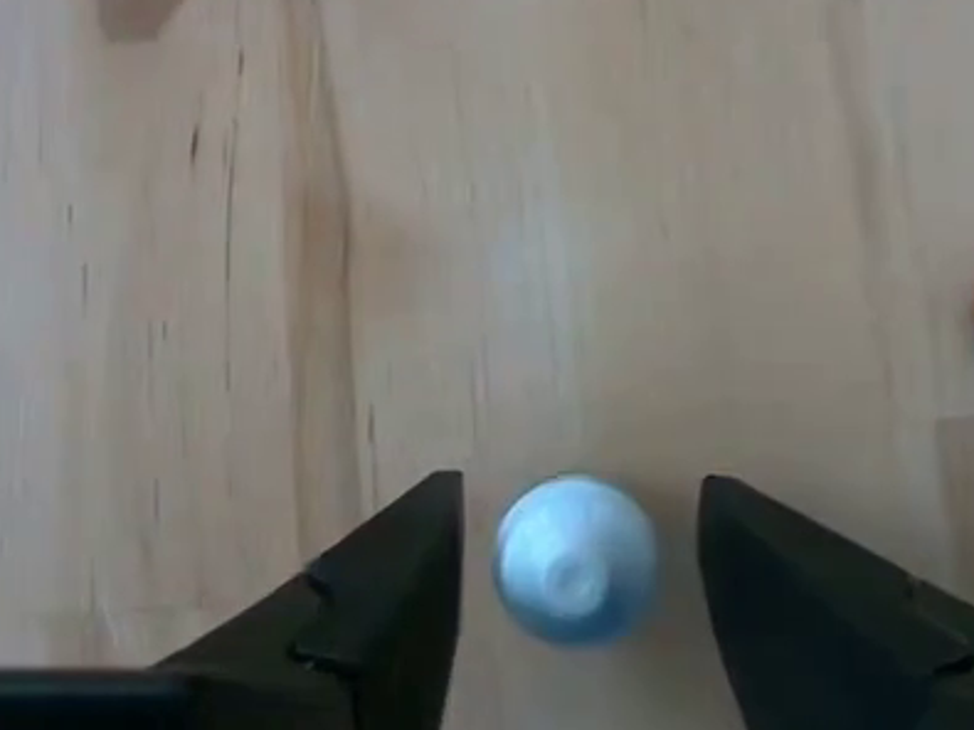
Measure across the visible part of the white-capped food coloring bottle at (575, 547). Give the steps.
True size ≈ 1.7 cm
Edge pixels: (575, 474), (575, 644)
Apparent size = 644 − 474 = 170 px
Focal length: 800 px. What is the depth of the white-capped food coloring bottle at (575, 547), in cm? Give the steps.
Depth = focal length × true size / apparent size = 800 × 1.7 / 170 = 8.0 cm
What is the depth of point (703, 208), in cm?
12.1
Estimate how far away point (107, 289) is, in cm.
12.7
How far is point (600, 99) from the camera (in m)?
0.125
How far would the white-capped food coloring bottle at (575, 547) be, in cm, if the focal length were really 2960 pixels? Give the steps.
Depth = focal length × true size / apparent size = 2960 × 1.7 / 170 = 29.6 cm
